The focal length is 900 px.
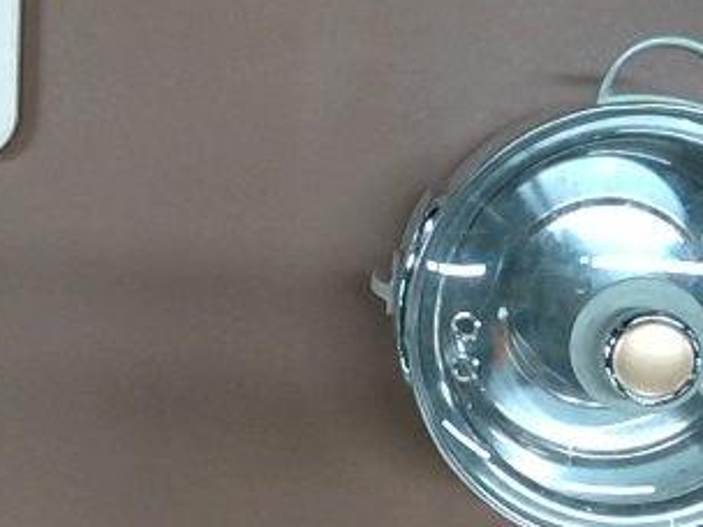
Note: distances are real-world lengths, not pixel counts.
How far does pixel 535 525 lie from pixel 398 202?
0.232m

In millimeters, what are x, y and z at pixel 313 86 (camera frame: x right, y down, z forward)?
(-25, -118, 600)

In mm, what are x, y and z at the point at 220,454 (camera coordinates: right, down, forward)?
(-92, 135, 639)

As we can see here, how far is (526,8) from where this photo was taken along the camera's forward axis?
0.577 meters

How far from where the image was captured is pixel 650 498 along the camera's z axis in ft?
1.636

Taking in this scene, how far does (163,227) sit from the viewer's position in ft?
2.049

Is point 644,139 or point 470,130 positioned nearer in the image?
point 644,139

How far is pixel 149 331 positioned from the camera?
63.4 cm

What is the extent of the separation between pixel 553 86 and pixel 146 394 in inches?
13.83

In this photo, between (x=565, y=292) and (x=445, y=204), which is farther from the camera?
(x=565, y=292)

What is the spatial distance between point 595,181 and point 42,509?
0.455 m

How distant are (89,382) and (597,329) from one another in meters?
0.378

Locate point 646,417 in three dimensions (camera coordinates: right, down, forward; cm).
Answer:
(17.9, 9.3, 53.3)

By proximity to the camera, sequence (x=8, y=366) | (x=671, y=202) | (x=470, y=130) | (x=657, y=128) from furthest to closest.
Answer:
(x=8, y=366)
(x=470, y=130)
(x=671, y=202)
(x=657, y=128)

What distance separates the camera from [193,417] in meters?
0.638

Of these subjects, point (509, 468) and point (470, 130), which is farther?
point (470, 130)

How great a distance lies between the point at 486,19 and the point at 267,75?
5.89 inches

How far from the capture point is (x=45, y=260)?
0.637m

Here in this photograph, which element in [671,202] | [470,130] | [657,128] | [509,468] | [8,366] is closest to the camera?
[657,128]

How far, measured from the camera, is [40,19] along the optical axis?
61.8 centimetres

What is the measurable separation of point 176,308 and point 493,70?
270 mm

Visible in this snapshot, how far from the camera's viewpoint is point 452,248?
48.3cm

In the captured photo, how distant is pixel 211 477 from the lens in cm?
64.1
